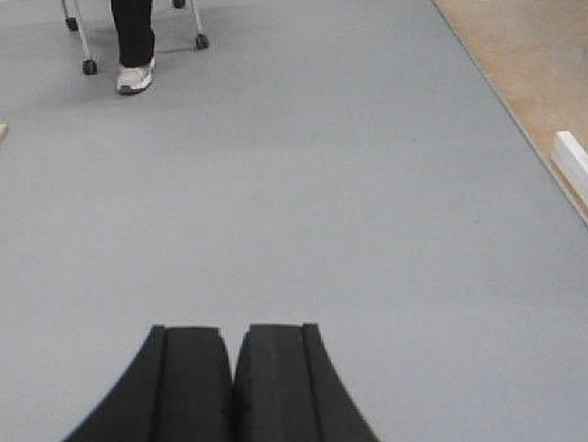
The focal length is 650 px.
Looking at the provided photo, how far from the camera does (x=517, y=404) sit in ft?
3.769

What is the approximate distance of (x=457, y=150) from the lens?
1.799m

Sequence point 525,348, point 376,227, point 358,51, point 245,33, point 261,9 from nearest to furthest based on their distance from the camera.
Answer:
point 525,348, point 376,227, point 358,51, point 245,33, point 261,9

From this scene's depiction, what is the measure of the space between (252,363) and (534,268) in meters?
1.385

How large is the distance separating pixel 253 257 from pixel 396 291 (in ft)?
1.084

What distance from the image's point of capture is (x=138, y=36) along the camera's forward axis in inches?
86.59

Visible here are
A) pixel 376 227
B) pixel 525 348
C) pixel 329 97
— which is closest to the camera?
pixel 525 348

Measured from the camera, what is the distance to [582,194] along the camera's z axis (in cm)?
154.7

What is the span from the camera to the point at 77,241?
157.6cm

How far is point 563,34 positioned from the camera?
90.46 inches

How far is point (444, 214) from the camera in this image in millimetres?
1577

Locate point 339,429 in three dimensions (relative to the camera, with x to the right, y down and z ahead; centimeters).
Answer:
(0.8, 3.5, 11.1)

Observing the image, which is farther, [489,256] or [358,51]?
[358,51]

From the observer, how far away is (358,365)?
1229mm

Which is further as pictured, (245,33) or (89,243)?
(245,33)

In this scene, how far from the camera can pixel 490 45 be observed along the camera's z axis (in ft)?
7.476

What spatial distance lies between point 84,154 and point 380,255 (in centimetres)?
97.9

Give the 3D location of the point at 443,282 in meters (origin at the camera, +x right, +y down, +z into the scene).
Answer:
(0.310, 0.128, 1.393)

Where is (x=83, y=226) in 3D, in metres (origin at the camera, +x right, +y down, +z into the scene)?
(-0.542, 0.014, 1.631)

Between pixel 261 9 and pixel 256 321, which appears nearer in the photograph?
pixel 256 321

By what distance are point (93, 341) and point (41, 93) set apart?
1.309 meters

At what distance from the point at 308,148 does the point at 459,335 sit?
0.770 meters

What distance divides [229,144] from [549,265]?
0.925 meters
